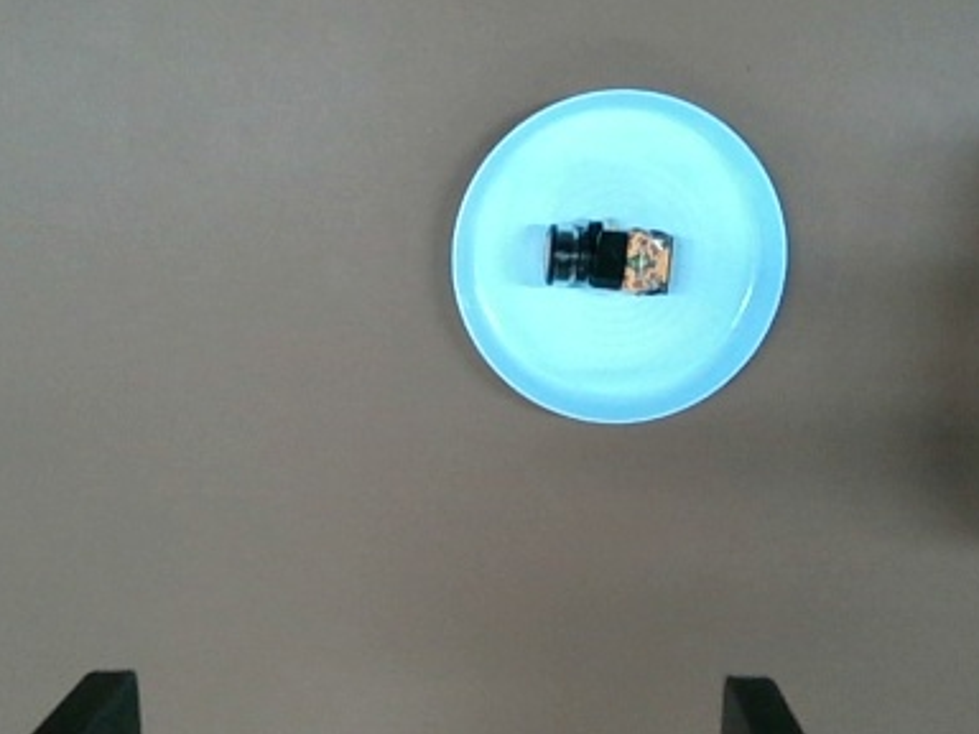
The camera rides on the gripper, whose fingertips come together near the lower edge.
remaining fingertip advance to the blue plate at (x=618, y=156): 40.4cm
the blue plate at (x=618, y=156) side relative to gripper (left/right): Right
